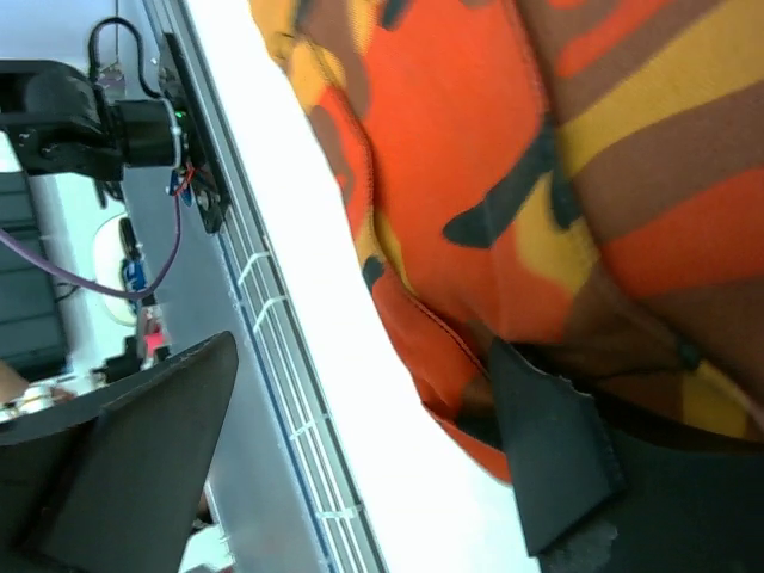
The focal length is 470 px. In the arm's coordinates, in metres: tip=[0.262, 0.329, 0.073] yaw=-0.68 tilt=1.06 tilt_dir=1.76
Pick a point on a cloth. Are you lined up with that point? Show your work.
Cloth: pixel (547, 161)
Where the gripper would land if lowered straight down: (408, 333)
Gap right in the image ≈ 0.047 m
Gap up in the image ≈ 0.056 m
Image right, in the arm's axes = (cos(yaw), sin(yaw)) = (cos(-0.68), sin(-0.68)) = (0.778, -0.629)
Image up, in the arm's axes = (-sin(yaw), cos(yaw)) = (0.629, 0.778)
Move = gap right * image right + gap up * image up = 0.047 * (0.778, -0.629) + 0.056 * (0.629, 0.778) = (0.072, 0.014) m
Goal = tip + move = (0.262, 0.329) + (0.072, 0.014) = (0.334, 0.343) m
Length of the move = sqrt(0.072^2 + 0.014^2) = 0.073 m
Lined up (within 0.02 m)? 0.073 >= 0.02, so no
